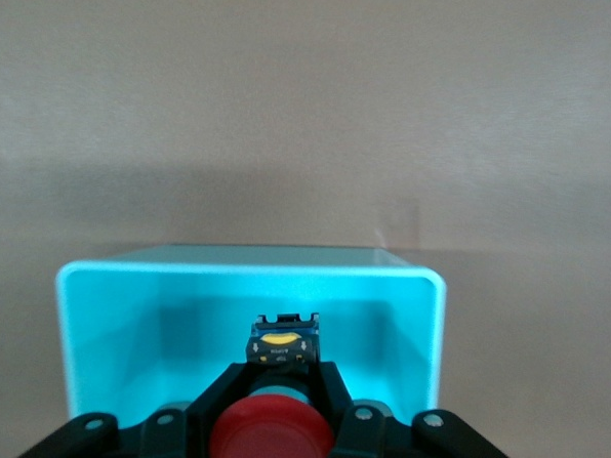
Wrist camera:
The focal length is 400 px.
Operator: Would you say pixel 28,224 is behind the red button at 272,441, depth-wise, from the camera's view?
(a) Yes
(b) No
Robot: (a) Yes
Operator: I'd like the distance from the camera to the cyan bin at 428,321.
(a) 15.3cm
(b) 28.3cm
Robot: (a) 15.3cm
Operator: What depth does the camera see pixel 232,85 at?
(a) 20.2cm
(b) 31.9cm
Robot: (a) 20.2cm
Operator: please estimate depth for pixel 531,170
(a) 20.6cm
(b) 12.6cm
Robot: (a) 20.6cm
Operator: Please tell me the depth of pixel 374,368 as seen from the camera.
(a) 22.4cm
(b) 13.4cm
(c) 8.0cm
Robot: (a) 22.4cm
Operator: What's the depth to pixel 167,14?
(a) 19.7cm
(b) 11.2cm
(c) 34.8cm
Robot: (a) 19.7cm
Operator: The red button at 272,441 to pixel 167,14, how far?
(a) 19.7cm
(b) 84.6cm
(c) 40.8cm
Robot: (a) 19.7cm
